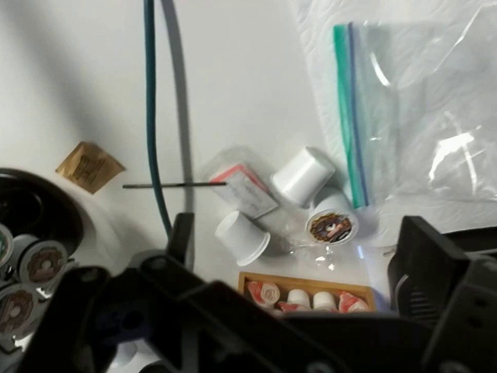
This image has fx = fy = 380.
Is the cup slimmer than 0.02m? no
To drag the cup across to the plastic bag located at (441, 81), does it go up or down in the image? up
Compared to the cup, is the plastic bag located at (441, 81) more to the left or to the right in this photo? right
